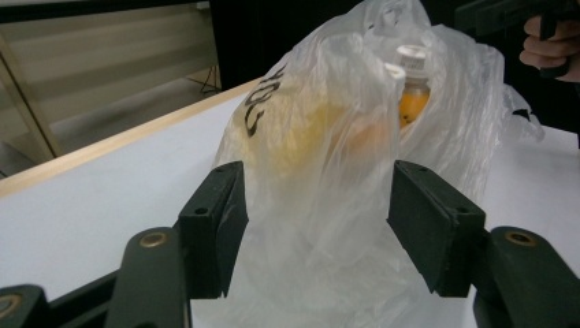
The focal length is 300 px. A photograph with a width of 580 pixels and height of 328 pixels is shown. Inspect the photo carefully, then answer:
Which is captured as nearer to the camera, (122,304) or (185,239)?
(122,304)

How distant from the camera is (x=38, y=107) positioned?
124.2 centimetres

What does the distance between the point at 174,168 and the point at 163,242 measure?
0.313 metres

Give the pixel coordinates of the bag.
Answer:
[342,137]

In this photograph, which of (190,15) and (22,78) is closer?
(22,78)

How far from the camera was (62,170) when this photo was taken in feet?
1.222

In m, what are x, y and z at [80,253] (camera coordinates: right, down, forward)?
(-0.188, 0.080, 0.263)

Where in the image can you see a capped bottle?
(412, 88)

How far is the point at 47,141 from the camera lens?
1.315 m

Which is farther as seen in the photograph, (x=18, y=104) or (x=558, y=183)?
(x=18, y=104)

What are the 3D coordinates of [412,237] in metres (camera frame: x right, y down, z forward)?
(0.037, 0.022, 0.089)

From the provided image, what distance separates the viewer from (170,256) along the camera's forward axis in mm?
67

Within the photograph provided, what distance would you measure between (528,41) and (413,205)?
0.365 metres

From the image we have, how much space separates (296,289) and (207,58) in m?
1.935

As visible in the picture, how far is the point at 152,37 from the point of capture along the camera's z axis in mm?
1564

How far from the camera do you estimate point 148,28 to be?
1.528 metres

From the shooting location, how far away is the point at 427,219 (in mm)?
80

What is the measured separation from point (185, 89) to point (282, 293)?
2.224 meters

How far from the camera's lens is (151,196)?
325mm
